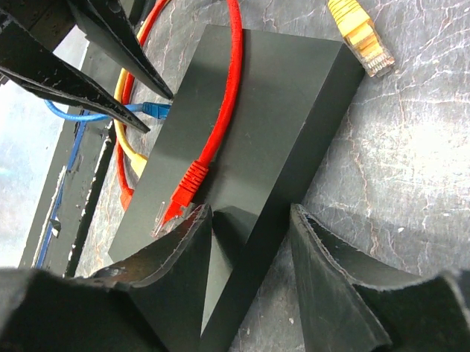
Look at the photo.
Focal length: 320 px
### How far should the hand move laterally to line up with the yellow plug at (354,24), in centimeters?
Right by 4.5 centimeters.

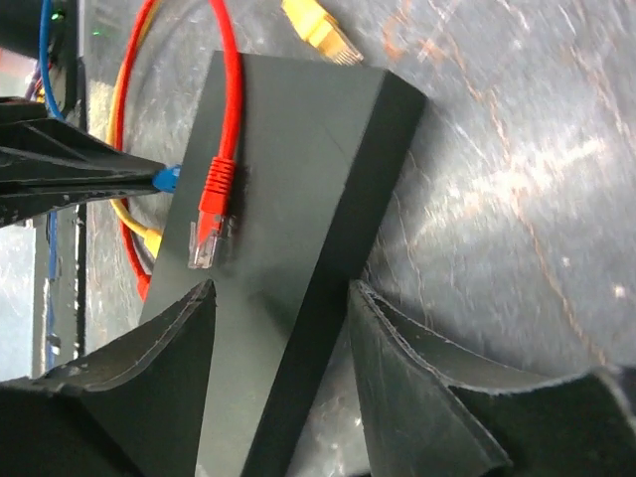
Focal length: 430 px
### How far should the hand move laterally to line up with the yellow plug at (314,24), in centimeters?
Right by 1.2 centimeters.

